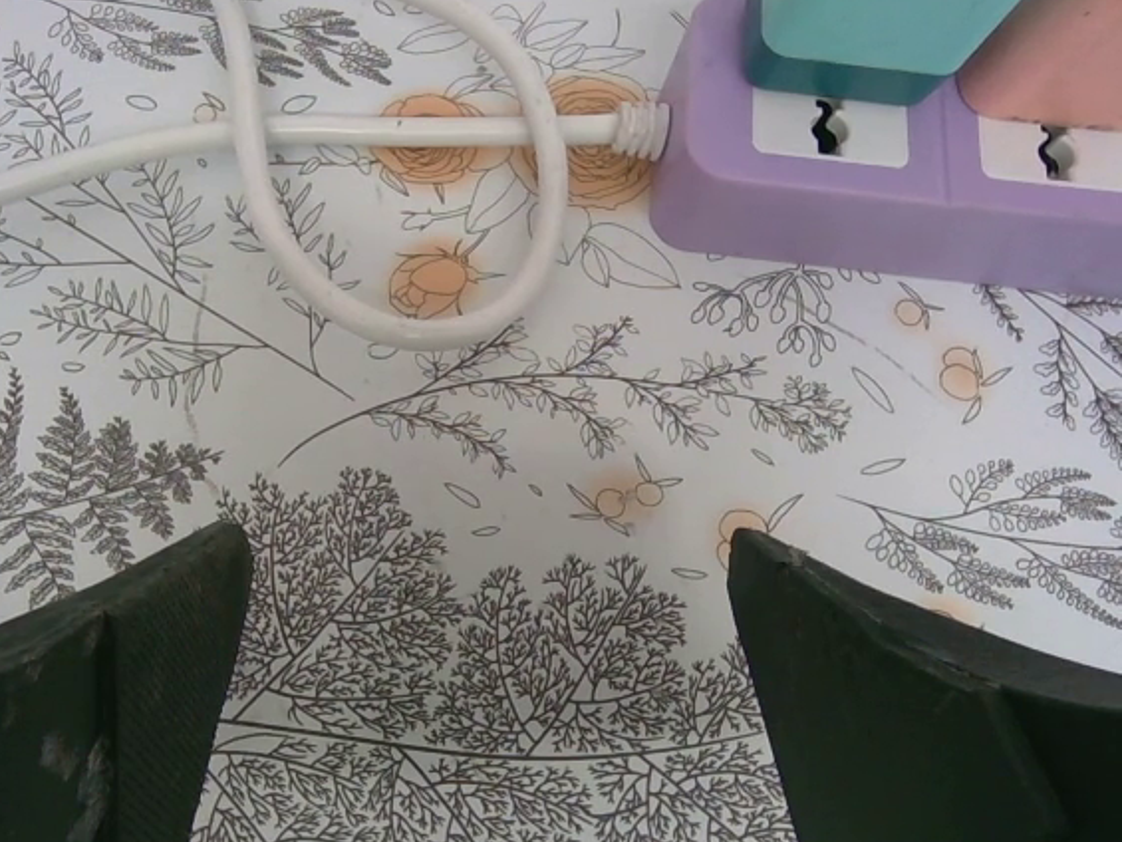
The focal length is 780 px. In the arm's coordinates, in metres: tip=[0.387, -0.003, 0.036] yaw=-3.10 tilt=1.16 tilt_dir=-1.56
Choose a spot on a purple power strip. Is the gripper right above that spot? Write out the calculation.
Purple power strip: pixel (934, 215)
Spot straight below the gripper: (481, 560)
Gap right in the image ~ 0.098 m
Gap up in the image ~ 0.072 m
Image right, in the arm's axes = (cos(yaw), sin(yaw)) = (cos(-3.10), sin(-3.10)) = (-0.999, -0.042)
Image up, in the arm's axes = (-sin(yaw), cos(yaw)) = (0.042, -0.999)
Move = gap right * image right + gap up * image up = 0.098 * (-0.999, -0.042) + 0.072 * (0.042, -0.999) = (-0.095, -0.076) m
New position = tip + move = (0.387, -0.003) + (-0.095, -0.076) = (0.292, -0.079) m
Distance to move = sqrt((-0.095)**2 + (-0.076)**2) = 0.122 m
Lined up (within 0.02 m)? 0.122 >= 0.02, so no
